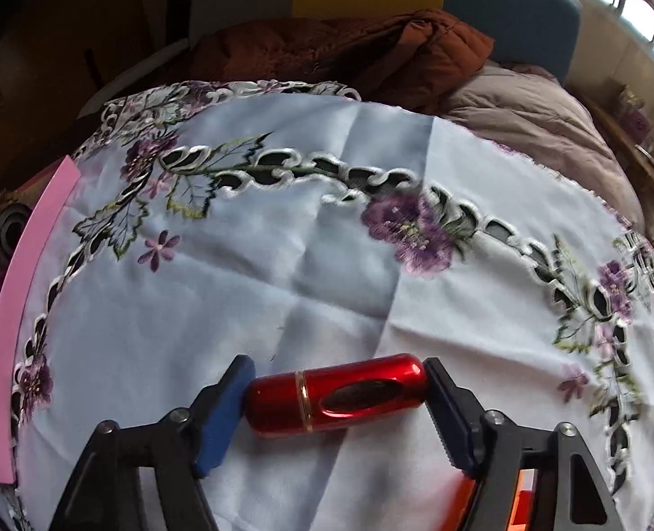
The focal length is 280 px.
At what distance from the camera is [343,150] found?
18.2 cm

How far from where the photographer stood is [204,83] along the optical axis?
0.234m

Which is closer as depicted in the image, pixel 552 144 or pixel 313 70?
pixel 552 144

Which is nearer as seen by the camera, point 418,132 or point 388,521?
point 388,521

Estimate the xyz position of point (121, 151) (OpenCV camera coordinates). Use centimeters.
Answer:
(-19.9, -11.4, 19.6)

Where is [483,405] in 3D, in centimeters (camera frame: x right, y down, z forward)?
(7.4, 6.6, 10.4)

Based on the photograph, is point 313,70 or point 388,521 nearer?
point 388,521

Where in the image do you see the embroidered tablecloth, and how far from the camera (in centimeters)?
(294, 264), 13.7 centimeters

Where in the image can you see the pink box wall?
(21, 287)

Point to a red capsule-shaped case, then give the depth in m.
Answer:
(339, 399), 0.090 m

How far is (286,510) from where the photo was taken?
80 millimetres

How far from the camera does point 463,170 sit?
18.0cm

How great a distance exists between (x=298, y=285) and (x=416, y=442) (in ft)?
0.298

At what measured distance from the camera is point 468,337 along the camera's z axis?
12.0 centimetres

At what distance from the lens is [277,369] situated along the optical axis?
0.368ft

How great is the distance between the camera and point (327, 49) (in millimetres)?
355

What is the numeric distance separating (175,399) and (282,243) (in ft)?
0.309

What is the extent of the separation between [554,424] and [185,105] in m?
0.398

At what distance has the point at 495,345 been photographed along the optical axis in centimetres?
11.7

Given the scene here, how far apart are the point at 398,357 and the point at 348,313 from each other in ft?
0.110
